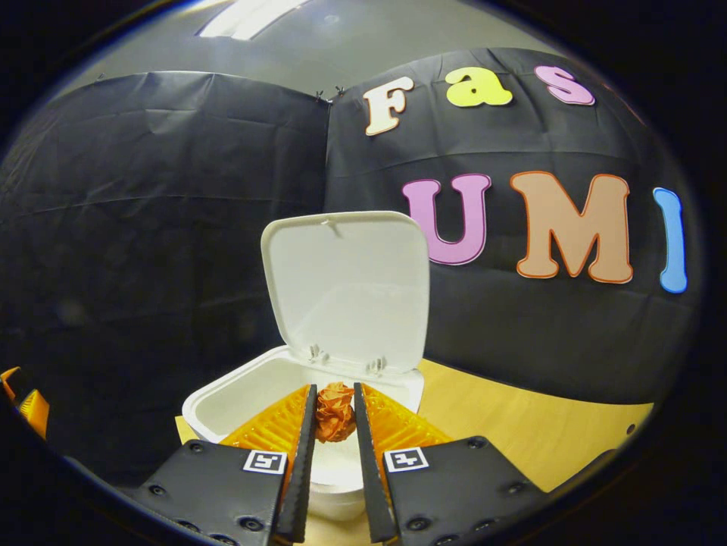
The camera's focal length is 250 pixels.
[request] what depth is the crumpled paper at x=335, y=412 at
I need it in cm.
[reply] Approximately 11.9 centimetres.
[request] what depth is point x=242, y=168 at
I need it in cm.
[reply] Approximately 85.0 centimetres.
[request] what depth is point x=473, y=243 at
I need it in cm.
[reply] Approximately 66.1 centimetres.
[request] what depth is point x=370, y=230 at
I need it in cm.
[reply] Approximately 21.6 centimetres.
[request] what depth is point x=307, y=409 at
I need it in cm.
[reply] Approximately 10.9 centimetres.
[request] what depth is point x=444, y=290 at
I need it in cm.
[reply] Approximately 74.0 centimetres.
